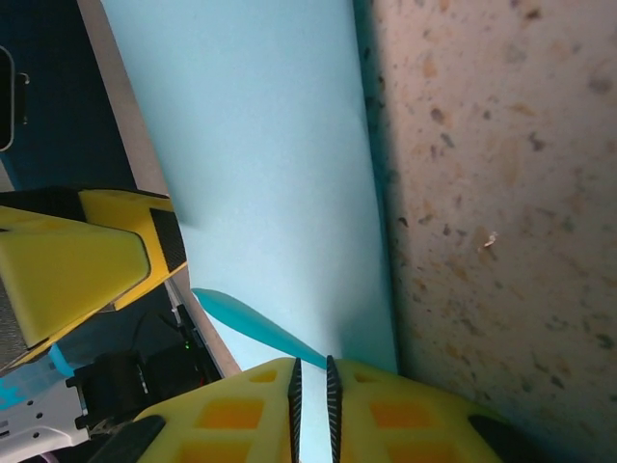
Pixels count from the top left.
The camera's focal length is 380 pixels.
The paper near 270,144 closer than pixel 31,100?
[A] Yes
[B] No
[A] Yes
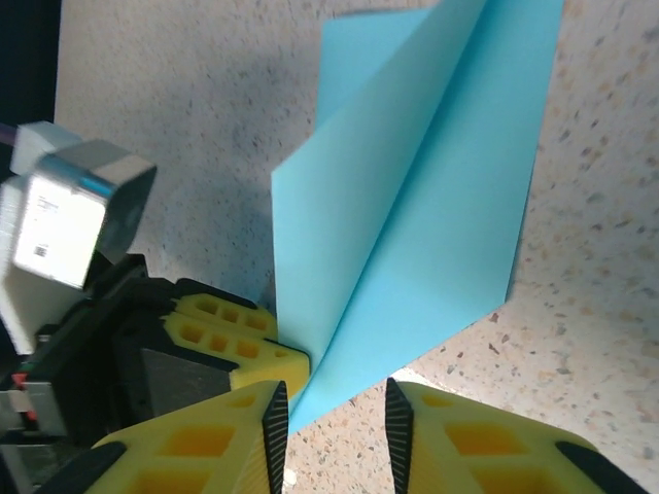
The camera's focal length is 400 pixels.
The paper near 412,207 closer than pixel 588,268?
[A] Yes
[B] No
[B] No
